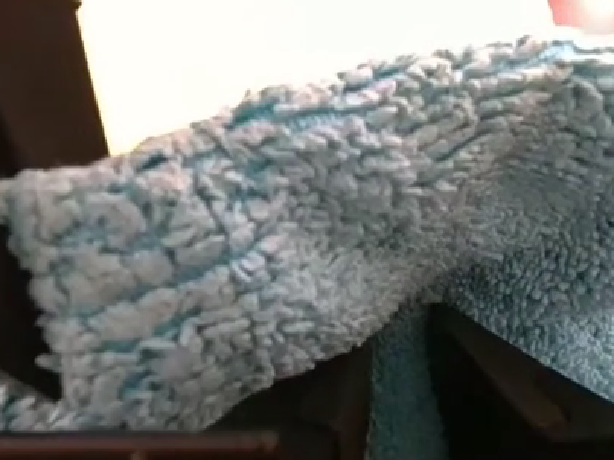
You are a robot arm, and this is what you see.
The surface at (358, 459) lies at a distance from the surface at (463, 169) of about 51 mm.
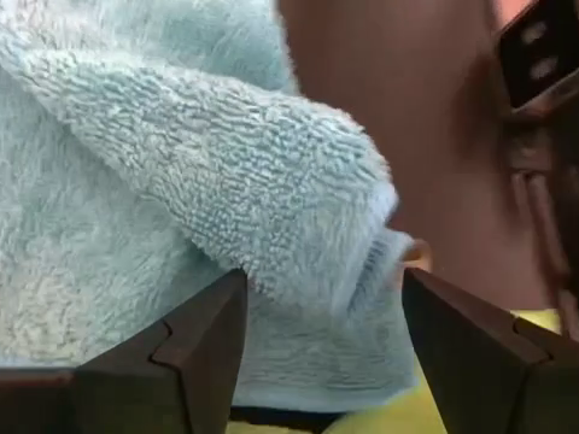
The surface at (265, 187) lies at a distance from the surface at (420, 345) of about 57 mm.
